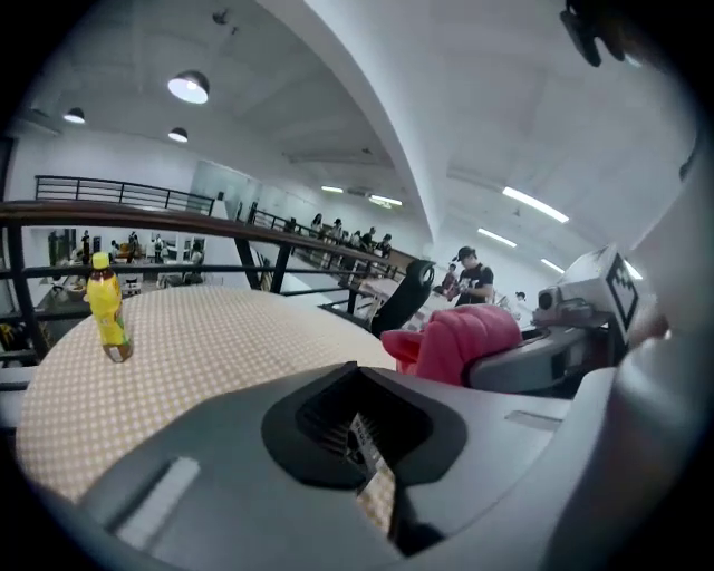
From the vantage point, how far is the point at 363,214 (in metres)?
7.534

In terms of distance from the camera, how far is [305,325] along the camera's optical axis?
1.940 ft

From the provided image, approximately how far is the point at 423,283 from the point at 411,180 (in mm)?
2128

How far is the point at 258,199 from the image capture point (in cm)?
687.8

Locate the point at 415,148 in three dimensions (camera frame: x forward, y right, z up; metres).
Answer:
(1.952, 0.846, 1.918)

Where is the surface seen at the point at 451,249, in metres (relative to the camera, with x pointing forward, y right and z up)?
(6.822, 4.221, 1.497)

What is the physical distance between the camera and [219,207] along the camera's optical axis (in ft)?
16.349

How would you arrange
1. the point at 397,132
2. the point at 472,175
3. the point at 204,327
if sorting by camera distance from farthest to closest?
the point at 472,175 > the point at 397,132 > the point at 204,327

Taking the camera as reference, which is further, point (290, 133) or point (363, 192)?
point (363, 192)

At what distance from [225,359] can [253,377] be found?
0.084 meters

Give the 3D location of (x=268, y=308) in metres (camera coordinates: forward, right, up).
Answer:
(0.593, -0.334, -0.097)

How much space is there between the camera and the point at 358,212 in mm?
7565

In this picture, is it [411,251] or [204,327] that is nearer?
[204,327]

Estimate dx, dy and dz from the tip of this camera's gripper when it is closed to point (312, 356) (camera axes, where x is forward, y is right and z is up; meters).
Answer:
(0.345, -0.133, -0.160)

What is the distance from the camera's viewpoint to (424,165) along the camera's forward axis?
2.515m

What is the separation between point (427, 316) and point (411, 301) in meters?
0.489

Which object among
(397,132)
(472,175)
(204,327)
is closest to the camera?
(204,327)

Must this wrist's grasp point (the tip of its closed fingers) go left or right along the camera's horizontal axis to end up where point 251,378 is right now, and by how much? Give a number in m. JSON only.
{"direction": "left", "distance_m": 0.240}

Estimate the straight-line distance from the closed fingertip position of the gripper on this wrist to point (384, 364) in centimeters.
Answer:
49.3

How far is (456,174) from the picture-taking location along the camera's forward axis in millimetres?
3886

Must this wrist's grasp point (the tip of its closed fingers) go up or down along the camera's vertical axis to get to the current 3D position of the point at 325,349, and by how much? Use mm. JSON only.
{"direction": "down", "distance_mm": 158}

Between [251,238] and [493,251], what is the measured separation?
8433mm

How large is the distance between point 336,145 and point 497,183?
503.0 centimetres

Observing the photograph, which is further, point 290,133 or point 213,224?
point 290,133

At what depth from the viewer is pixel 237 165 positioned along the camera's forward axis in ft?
16.513

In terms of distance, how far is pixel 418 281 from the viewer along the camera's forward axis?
108.5 cm

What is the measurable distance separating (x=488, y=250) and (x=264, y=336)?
27.627ft
